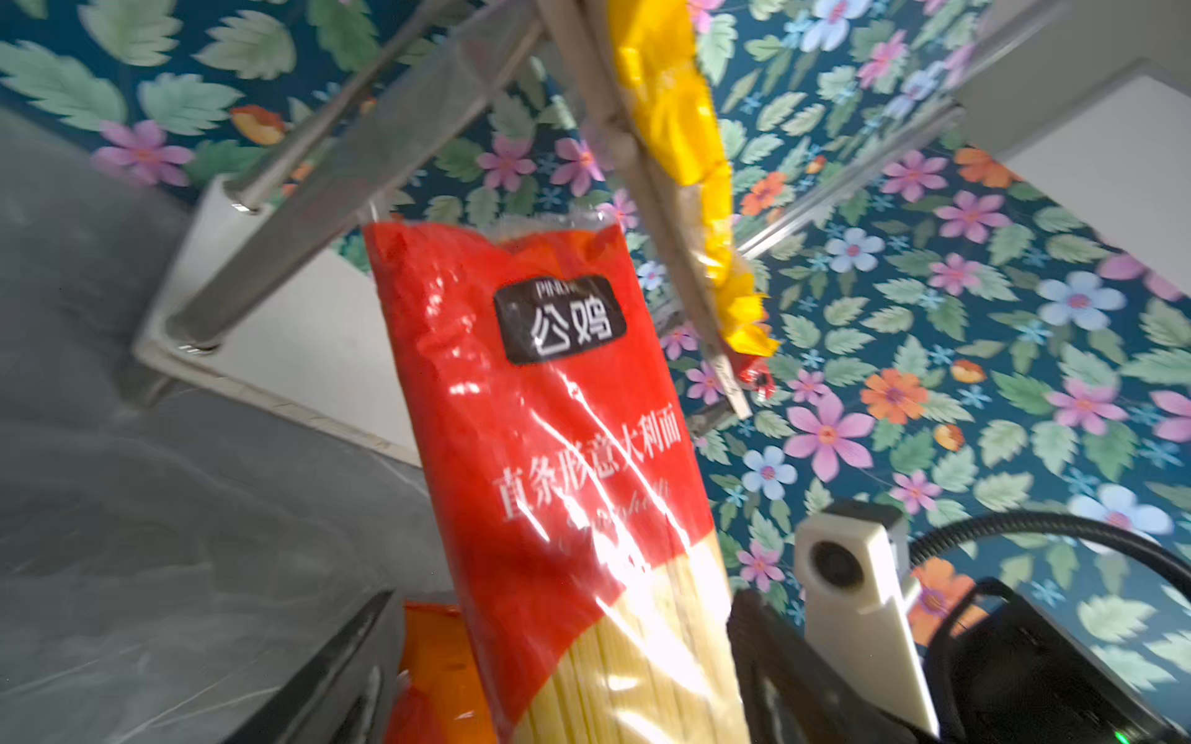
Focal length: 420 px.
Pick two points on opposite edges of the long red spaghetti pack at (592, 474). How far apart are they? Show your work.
True size: about 9.9 cm
Endpoints: (436, 516), (693, 448)
Size in pixels = sqrt((693 - 436)^2 + (516 - 448)^2) = 266 px
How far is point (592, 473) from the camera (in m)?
0.142
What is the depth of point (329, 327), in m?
0.375
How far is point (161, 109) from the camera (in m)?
0.350
